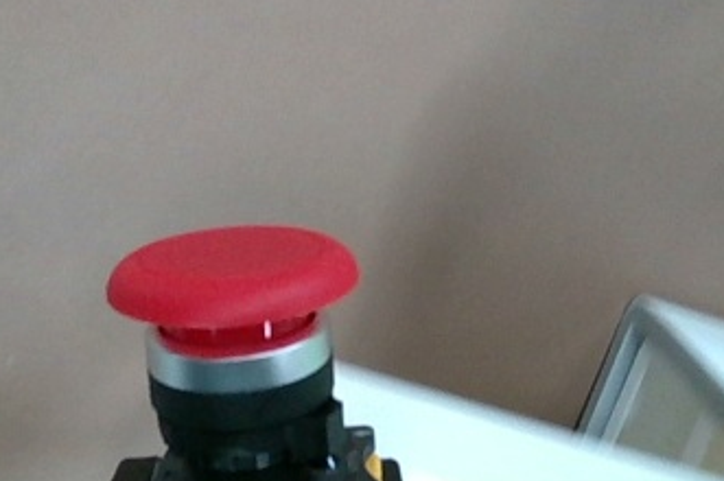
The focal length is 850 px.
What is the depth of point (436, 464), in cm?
24.9
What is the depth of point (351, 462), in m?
0.140
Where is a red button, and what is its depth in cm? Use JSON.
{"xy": [228, 289], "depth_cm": 12.6}
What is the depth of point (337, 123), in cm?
37.4
